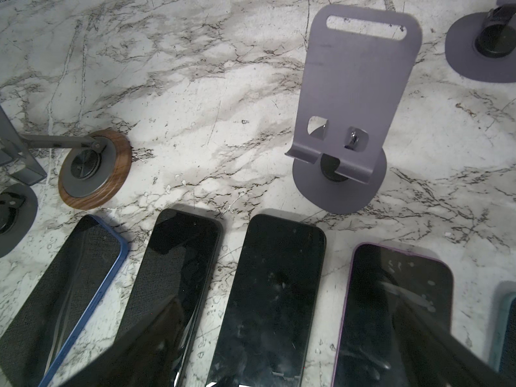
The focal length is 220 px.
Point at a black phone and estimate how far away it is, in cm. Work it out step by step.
Location: (273, 295)
Endpoints: (229, 296), (313, 316)
Size in pixels = √((313 − 229)² + (316 − 296)²) = 86 px
Physical size ≈ 7.2 cm
Distance = focal length × physical size / size in pixels = 220 × 7.2 / 86 = 18.4 cm
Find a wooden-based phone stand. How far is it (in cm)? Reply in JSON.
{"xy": [94, 171], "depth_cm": 24.8}
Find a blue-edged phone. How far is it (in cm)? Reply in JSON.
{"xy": [71, 278], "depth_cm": 22.1}
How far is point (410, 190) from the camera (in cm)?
19.1
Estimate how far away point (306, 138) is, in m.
0.155
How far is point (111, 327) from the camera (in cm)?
20.3
